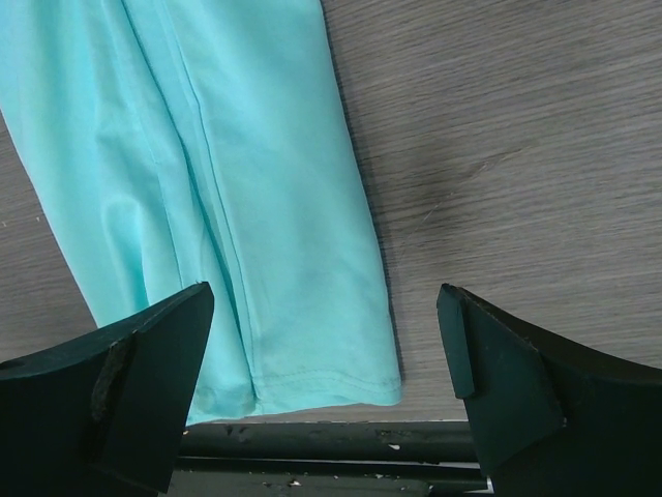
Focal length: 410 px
Operator: Looking at this photo, what's the depth of point (153, 158)? Give it in metres. Number only.
Robot: 0.242
Operator: Tell me how far into the scene point (428, 249) sits, measured from the camera. Give it in metres. Number only.
Robot: 0.221
Operator: Along the viewing direction, how far away is point (48, 437)? Give it in metres. Number only.
Robot: 0.066
Operator: Point (49, 141) is how far from the camera? Give it in metres. Number only.
Robot: 0.258
Operator: What's the distance to point (173, 422) from the camera position? Give it in metres. Number only.
Robot: 0.115
Operator: point (502, 334) further than 0.043 meters from cam
Robot: Yes
